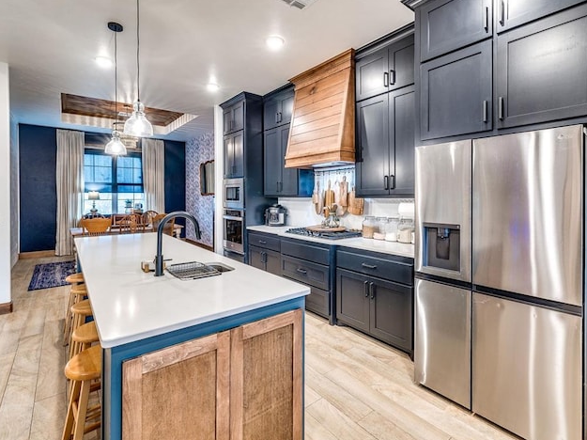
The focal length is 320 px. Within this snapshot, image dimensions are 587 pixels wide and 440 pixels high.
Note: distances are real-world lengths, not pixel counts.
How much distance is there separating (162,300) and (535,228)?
1850 millimetres

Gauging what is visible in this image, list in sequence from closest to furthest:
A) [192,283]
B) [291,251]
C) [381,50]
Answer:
[192,283]
[381,50]
[291,251]

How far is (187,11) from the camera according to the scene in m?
2.50

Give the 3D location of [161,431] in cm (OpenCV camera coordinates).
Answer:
(-47, 75, 114)

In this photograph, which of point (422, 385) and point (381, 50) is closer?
point (422, 385)

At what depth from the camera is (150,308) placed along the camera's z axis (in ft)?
4.14

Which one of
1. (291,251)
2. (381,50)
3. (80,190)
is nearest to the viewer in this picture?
(381,50)

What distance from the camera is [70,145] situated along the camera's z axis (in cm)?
695

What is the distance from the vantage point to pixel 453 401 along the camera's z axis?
2.08 meters

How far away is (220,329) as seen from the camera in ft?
4.20

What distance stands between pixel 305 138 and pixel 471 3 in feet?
6.61

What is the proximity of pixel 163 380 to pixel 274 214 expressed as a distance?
11.7 ft

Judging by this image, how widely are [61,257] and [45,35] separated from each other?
5.36 metres

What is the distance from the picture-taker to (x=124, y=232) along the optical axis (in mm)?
5512

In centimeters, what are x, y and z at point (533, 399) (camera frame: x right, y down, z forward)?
(126, 94, 169)

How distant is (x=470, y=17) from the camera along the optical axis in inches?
77.5

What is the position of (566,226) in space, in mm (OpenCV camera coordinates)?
(1326, 30, 1571)

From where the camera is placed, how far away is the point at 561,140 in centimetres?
158

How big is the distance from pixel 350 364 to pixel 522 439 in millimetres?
1127

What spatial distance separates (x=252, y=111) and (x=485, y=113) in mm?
3296

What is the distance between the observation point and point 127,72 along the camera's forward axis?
12.1ft

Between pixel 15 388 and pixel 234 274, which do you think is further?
pixel 15 388

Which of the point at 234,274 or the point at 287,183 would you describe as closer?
the point at 234,274
